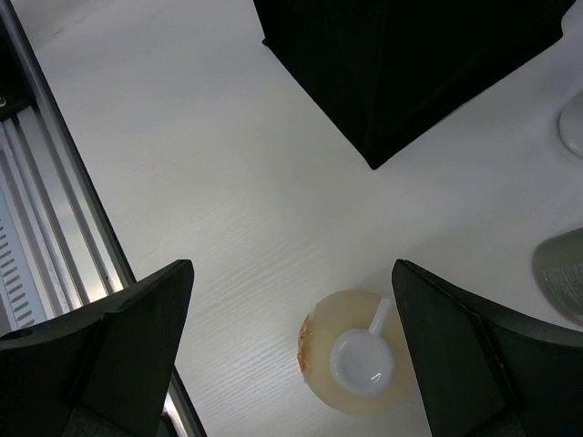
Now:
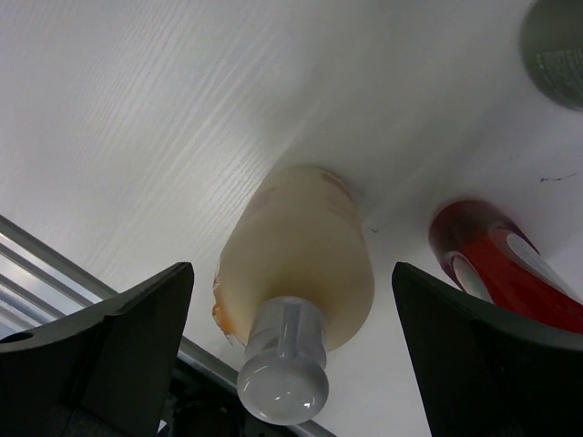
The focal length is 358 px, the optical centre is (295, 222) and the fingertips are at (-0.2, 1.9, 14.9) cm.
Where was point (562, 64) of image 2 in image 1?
[559, 276]
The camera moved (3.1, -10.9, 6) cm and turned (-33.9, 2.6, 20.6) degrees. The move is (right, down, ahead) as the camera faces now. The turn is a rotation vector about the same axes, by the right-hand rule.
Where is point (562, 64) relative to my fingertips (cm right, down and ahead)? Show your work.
Match in image 1: (559, 276)
Lens distortion: small
Corrected for the turn = (559, 276) rotated by (33.9, -2.6, -20.6) degrees = (540, -56)
Shift in y = -56 - 64 = -120 px
Pixels from centre = -56 - 222 = -278 px
Depth = (focal length · move down - pixels from centre · move ahead) / shift = (358 · (-10.9) - (-278) · 6) / (-120) = (-3902.2 - (-1668)) / (-120) = -2234.2 / (-120) = 18.6 cm
Right of the camera ≈ 14.1 cm
Down from the camera ≈ -8.3 cm
Offset = (right, down, depth) - fingertips = (14.1, -8.3, 18.6) - (-0.2, 1.9, 14.9) = (14.3, -10.2, 3.7) cm
If I closed now, would that point be between the fingertips? no
